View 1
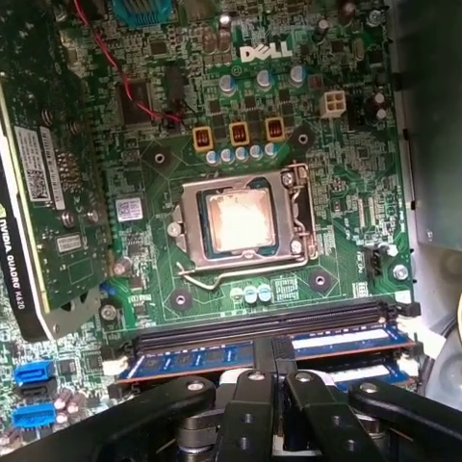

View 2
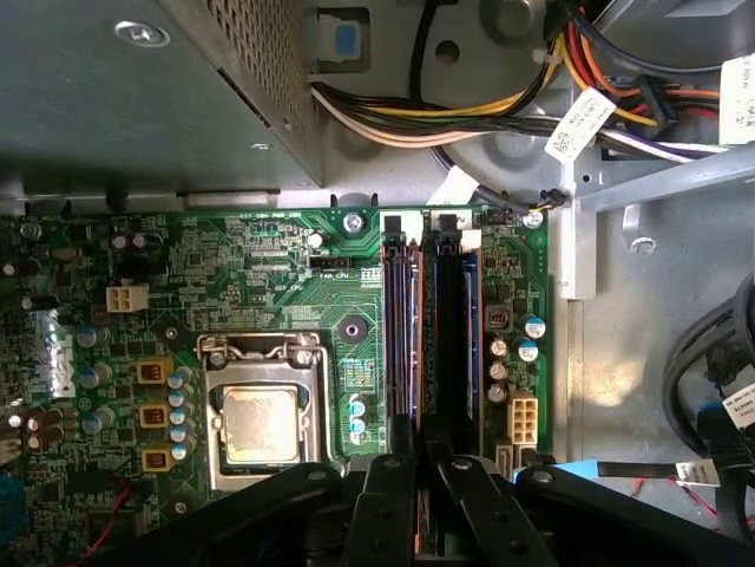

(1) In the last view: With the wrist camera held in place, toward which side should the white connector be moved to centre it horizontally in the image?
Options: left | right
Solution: right
